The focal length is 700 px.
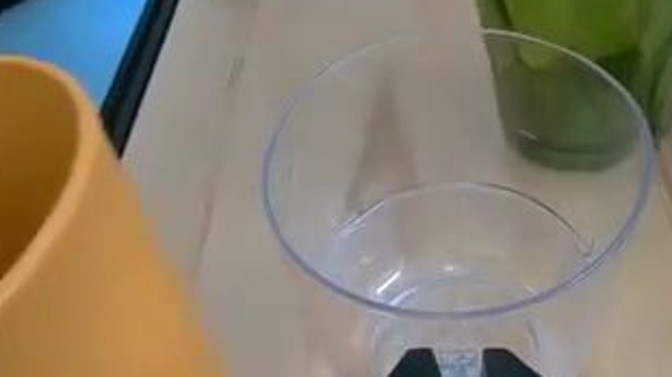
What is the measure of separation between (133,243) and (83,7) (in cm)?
43.2

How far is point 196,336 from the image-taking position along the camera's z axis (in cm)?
14.0

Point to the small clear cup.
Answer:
(454, 239)

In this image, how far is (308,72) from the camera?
0.35m

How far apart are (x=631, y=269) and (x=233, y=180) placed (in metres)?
0.17

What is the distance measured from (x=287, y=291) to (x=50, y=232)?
0.16 metres

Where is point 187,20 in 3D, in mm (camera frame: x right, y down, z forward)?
(-84, -96, 427)

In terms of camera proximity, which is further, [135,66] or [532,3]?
[135,66]

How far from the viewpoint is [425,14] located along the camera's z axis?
0.36m

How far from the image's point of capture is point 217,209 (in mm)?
292

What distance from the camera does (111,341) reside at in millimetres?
107

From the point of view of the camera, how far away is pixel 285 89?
34.4cm

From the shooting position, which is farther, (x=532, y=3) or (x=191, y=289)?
(x=191, y=289)

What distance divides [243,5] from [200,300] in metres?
0.22

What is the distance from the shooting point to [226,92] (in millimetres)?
356

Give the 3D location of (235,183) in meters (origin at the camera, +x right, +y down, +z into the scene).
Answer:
(-0.041, -0.002, 0.302)

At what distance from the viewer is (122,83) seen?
1.282ft

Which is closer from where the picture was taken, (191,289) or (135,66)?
(191,289)
